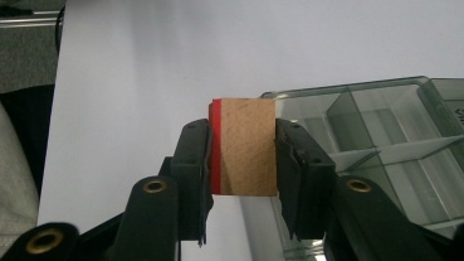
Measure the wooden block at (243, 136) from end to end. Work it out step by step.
True size: about 2.9 cm
Edges: (243, 98), (243, 194)
Size in the image = 194 - 98 = 96 px
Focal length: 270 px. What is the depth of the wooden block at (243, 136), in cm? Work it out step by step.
Distance from the camera = focal length * true size / size in the image = 270 * 2.9 / 96 = 8.2 cm
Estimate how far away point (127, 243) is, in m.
0.050
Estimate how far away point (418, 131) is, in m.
0.219
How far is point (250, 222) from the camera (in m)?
0.183
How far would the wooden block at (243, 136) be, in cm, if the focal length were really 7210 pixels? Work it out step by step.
Distance from the camera = focal length * true size / size in the image = 7210 * 2.9 / 96 = 217.8 cm
